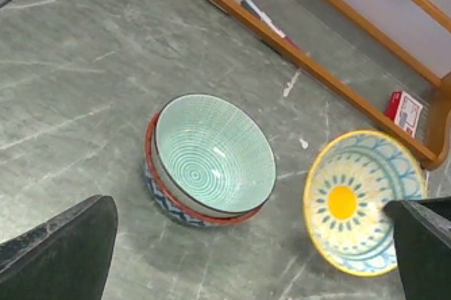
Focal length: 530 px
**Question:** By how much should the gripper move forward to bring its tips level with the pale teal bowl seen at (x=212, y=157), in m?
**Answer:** about 0.208 metres

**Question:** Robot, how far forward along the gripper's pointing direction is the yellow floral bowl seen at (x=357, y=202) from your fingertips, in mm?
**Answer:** about 207 millimetres

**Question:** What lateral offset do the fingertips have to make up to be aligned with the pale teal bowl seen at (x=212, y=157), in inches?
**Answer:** left 1.7 inches

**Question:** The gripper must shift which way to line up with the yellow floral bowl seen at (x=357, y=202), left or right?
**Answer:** right

